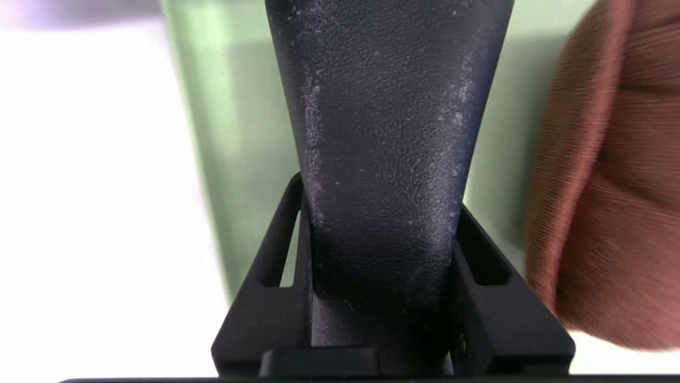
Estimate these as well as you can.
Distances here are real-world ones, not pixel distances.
From pixel [383, 257] to pixel [197, 314] it is 4.0 inches.
From where the picture was taken, pixel [383, 257] is about 4.2 inches away.
The range offset of pixel [197, 314] beyond pixel [381, 274] is 2.0 inches.
